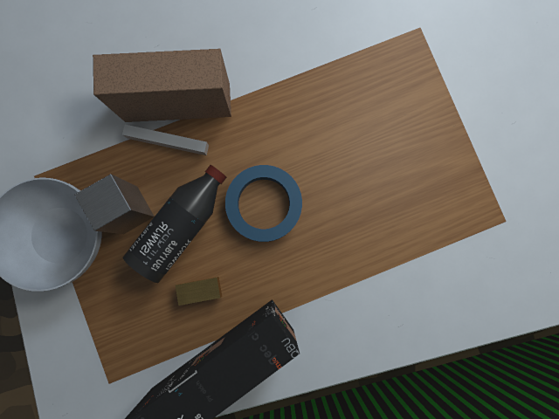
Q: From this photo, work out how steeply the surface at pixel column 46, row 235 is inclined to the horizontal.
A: 0°
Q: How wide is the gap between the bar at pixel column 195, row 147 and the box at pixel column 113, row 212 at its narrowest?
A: 0.07 meters
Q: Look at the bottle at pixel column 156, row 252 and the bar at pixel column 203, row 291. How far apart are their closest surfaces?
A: 0.02 meters
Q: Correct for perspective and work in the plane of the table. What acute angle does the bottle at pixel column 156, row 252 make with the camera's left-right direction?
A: 53°
